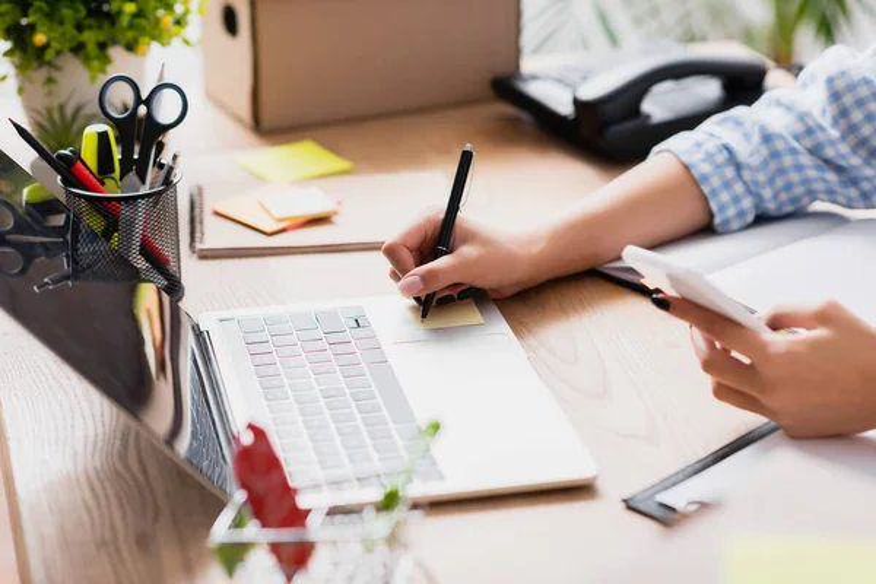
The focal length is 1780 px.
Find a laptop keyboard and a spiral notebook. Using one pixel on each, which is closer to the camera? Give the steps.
Laptop keyboard: at (333, 399), depth ≈ 127.6 cm
Spiral notebook: at (336, 232), depth ≈ 157.4 cm
Compare the depths: 127.6 < 157.4
Closer: laptop keyboard
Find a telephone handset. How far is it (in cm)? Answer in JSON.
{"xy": [632, 97], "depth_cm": 173.6}
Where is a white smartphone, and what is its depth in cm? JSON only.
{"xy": [689, 286], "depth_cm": 121.6}
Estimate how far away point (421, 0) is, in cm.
188.1
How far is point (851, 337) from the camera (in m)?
1.25
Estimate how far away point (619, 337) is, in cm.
140.6
